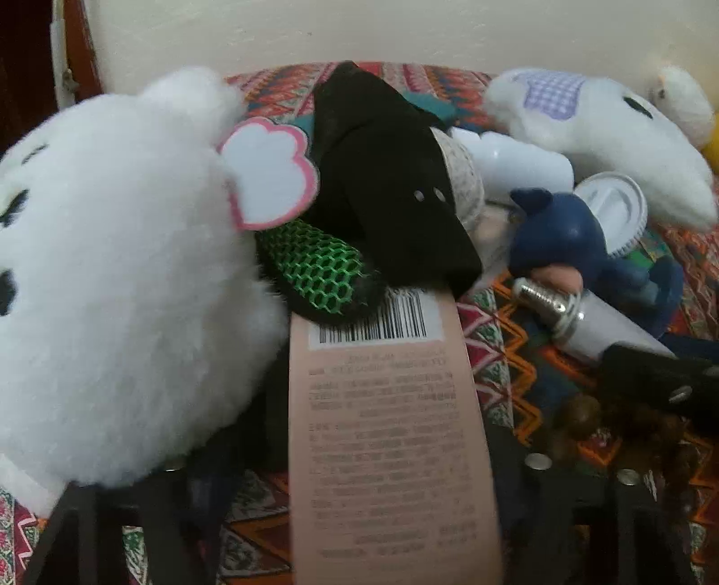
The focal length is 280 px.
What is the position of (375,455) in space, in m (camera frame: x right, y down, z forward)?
(0.006, 0.047, 0.076)

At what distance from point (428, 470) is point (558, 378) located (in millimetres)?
70

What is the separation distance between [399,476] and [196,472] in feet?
0.217

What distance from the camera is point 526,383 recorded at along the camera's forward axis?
0.094m

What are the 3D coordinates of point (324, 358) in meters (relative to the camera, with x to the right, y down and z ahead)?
(-0.010, 0.018, 0.084)

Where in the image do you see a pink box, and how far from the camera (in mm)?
[387, 428], 79 mm

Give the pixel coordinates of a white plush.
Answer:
(113,279)

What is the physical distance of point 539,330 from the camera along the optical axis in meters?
0.104

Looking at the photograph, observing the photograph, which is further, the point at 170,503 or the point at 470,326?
the point at 470,326

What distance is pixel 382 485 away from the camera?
0.231 feet

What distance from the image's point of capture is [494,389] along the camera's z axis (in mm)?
95

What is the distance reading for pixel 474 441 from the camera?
76 mm

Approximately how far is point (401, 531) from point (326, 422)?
0.140ft

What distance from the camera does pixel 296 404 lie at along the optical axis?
8.3 centimetres

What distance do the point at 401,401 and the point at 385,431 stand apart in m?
0.011

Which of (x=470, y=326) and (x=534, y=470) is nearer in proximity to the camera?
(x=534, y=470)

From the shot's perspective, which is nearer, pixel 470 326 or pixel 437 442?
pixel 437 442

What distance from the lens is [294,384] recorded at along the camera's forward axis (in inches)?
3.34

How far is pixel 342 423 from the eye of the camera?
0.080m
